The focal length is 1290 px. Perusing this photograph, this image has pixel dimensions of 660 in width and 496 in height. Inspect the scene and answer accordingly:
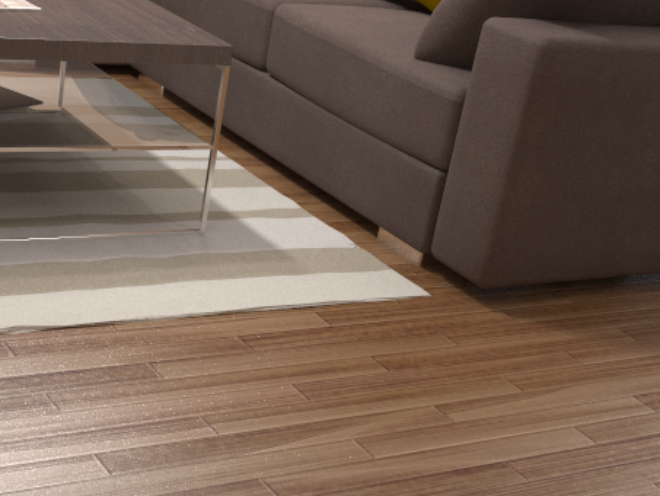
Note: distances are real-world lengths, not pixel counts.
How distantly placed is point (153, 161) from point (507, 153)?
1.36m

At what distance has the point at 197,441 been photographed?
264 centimetres

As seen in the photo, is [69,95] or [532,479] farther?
[69,95]

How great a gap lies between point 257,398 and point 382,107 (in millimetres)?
1328

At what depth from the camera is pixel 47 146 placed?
3.41 m

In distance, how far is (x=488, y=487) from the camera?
8.82 feet

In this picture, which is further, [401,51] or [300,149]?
[300,149]

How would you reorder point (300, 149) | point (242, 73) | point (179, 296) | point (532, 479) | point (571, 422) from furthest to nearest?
point (242, 73), point (300, 149), point (179, 296), point (571, 422), point (532, 479)

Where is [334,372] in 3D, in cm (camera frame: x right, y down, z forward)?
(1, 30, 307)

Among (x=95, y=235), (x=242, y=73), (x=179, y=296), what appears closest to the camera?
(x=179, y=296)

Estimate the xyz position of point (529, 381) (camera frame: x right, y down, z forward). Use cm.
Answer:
(50, 33, 323)

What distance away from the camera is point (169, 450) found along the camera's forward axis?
2587 millimetres

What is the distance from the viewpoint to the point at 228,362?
9.89 feet

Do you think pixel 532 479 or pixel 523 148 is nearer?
pixel 532 479

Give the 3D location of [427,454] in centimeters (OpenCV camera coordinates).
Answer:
(21, 44, 277)

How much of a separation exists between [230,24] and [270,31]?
0.72 ft

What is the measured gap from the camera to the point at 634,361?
11.4 feet

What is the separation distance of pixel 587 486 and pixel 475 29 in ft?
4.95

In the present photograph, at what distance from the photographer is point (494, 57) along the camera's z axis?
11.6ft

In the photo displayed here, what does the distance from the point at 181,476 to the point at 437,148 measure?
1546mm

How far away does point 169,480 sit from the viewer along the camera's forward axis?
97.5 inches

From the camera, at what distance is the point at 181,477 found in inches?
98.2

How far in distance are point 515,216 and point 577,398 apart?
0.60m
